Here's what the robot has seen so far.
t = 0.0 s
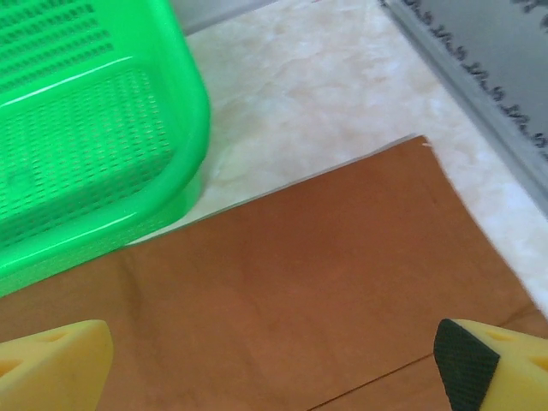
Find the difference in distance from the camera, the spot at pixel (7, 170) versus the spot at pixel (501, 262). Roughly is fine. 79 millimetres.
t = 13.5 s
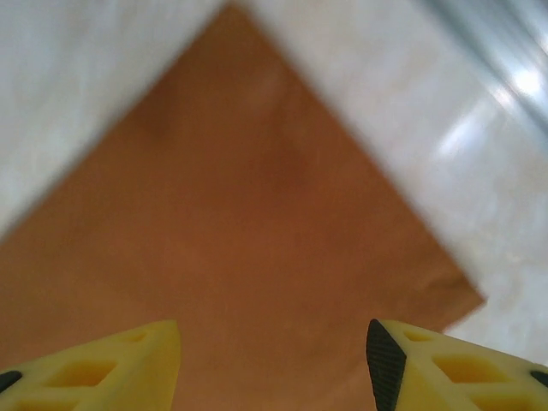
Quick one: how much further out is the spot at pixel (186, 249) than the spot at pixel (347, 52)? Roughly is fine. 21 millimetres.
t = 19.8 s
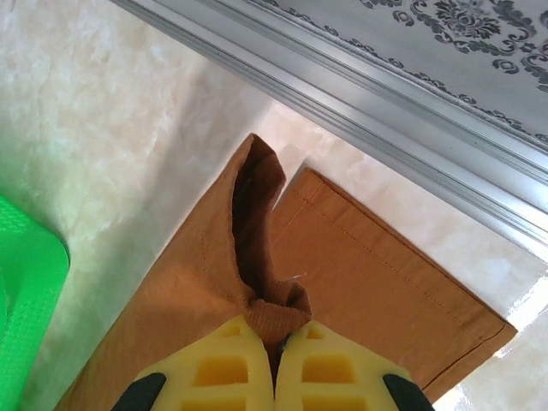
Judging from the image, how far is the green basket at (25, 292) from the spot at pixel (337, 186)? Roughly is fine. 271 millimetres.
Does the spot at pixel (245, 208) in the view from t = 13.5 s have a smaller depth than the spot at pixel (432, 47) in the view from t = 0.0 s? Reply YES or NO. YES.
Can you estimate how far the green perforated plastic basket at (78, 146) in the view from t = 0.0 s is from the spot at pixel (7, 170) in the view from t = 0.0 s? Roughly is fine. 70 millimetres.
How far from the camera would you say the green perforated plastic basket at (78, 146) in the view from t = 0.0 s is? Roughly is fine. 314 millimetres.
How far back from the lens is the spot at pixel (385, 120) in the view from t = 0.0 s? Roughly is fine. 289 millimetres.
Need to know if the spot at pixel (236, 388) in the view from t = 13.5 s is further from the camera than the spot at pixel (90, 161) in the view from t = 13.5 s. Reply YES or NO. YES.
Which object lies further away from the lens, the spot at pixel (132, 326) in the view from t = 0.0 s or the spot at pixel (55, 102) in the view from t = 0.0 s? The spot at pixel (55, 102) in the view from t = 0.0 s.
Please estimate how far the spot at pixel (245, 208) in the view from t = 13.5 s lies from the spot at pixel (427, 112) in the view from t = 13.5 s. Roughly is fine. 89 millimetres.
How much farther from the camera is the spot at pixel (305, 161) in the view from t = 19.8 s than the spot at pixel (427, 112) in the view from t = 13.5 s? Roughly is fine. 113 millimetres.
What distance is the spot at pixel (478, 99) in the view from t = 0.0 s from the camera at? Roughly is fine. 339 millimetres.
